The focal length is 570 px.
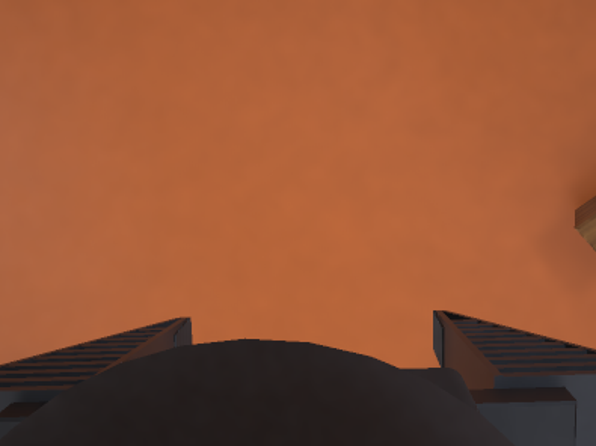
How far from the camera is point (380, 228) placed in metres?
0.34

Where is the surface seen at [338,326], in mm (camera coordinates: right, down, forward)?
(28, 69, 380)

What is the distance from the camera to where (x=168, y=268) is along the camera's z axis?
1.407 feet

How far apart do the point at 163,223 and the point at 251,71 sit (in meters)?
0.14

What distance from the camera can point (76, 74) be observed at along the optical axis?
1.318ft

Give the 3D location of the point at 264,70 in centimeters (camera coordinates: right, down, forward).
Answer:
(-2.0, -9.2, 33.8)

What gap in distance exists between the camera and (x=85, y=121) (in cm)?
41.3

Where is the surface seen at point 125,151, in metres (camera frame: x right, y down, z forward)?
(-0.119, -0.050, 0.407)

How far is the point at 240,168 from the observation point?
0.37m

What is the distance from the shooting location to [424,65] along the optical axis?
295 millimetres

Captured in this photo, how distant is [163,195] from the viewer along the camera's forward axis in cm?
40.6

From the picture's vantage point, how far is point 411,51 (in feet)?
0.97

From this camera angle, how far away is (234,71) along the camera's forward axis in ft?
1.14
